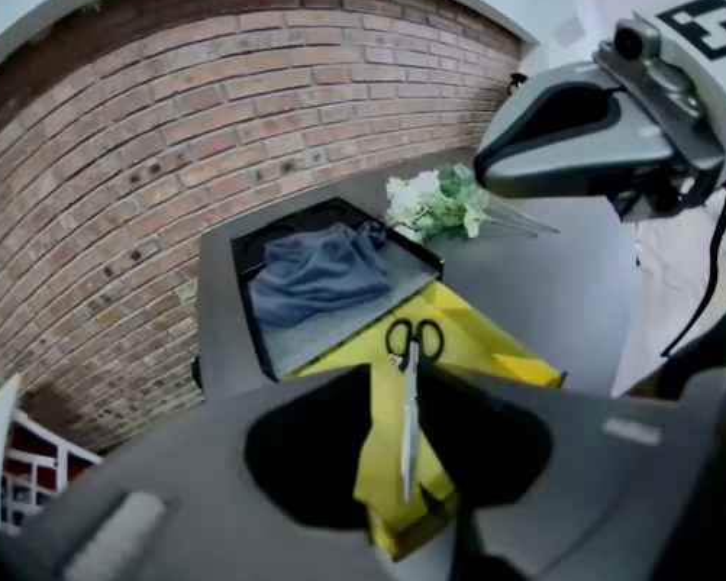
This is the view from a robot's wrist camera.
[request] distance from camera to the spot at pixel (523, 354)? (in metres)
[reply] Roughly 0.179m from the viewpoint.
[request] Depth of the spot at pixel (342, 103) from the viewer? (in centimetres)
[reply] I'd estimate 53.2cm.
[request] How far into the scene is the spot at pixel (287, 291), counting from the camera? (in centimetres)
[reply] Maybe 21.0cm.
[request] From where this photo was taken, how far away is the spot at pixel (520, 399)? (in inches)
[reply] About 2.6in.
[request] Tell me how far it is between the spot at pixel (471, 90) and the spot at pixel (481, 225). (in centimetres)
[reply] Approximately 92.9cm.
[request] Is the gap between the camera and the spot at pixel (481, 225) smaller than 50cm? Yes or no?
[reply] Yes.
